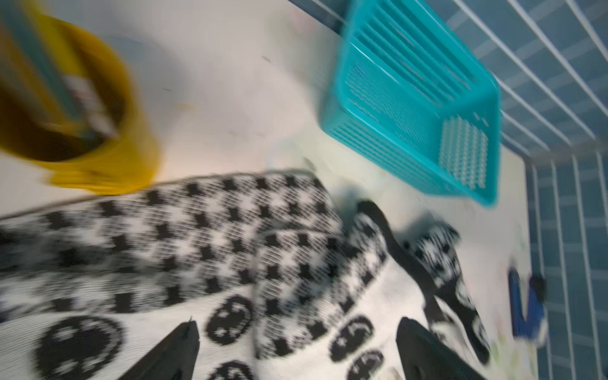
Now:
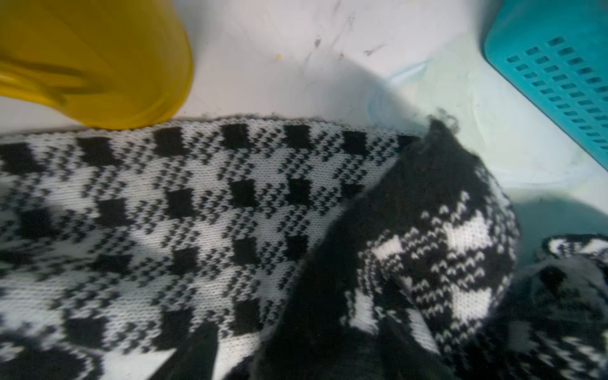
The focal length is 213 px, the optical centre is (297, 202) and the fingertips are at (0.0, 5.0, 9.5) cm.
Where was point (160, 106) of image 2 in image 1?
[144, 178]
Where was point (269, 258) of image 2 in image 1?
[221, 254]
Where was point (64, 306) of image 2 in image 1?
[111, 288]
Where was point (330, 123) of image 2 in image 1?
[247, 175]
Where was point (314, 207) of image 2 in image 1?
[243, 221]
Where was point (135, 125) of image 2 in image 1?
[129, 190]
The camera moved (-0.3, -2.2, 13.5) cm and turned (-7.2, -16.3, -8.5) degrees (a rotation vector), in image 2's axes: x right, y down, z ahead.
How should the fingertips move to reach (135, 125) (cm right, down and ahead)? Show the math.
Same point in image 1: (129, 190)
Lens distortion: small
With the camera's turn undone = (129, 190) rotated by (7.2, 16.3, 8.5) degrees = (214, 149)
Shift in x = 214 - 135 = 79 px
Pixels from centre = 214 - 297 = -83 px
Depth = (focal length * move right - pixels from centre * move ahead) / shift = (213 * (-0.3) - (-83) * 13.5) / 79 = (-63.9 - (-1120.5)) / 79 = 1056.6 / 79 = 13.4 cm
Right of the camera ≈ -10.2 cm
Down from the camera ≈ -4.5 cm
From the fingertips = (right, down, depth) - fingertips = (-10.2, -4.5, 13.4) - (0.0, 5.0, 9.5) = (-10.2, -9.5, 3.9) cm
Between the fingers? no
